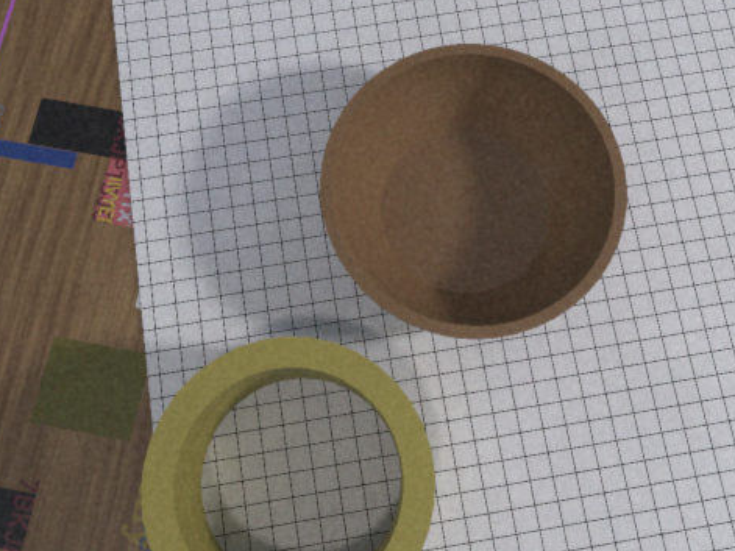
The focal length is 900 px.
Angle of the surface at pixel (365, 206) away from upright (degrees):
40
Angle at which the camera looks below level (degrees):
79
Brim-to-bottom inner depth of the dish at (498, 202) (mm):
36
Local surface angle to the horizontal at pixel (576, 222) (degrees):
54
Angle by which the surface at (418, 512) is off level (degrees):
0
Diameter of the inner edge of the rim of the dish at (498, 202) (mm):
105
